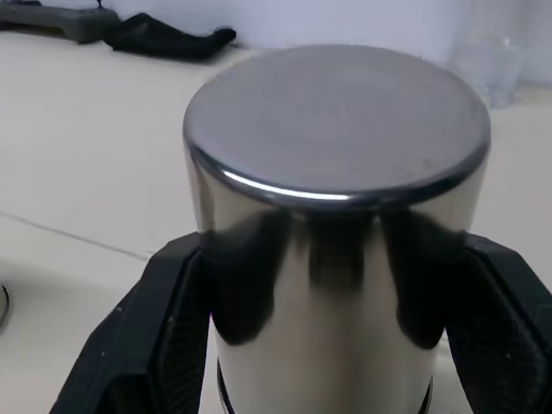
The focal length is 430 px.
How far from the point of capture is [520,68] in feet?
1.383

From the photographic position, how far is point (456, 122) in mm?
70

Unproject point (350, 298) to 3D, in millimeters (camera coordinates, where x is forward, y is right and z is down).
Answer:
(66, 12, 14)

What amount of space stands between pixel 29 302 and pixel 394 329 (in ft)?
0.639

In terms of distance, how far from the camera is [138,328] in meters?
0.063

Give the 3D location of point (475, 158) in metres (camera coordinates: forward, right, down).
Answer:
(0.065, 0.031, -0.007)

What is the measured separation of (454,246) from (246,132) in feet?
0.127

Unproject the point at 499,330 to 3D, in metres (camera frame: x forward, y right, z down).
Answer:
(0.067, 0.036, 0.020)

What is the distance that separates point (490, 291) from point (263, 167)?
4.3 centimetres

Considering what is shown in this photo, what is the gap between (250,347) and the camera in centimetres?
7.7

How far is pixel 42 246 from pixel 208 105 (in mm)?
205

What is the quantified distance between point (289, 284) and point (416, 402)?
0.047m

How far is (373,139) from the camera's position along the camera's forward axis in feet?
0.223

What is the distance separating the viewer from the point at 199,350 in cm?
7.8

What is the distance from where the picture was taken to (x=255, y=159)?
6.4cm

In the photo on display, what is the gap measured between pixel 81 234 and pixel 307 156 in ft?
0.719

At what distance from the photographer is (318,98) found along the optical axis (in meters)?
0.078

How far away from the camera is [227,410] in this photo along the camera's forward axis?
99 mm
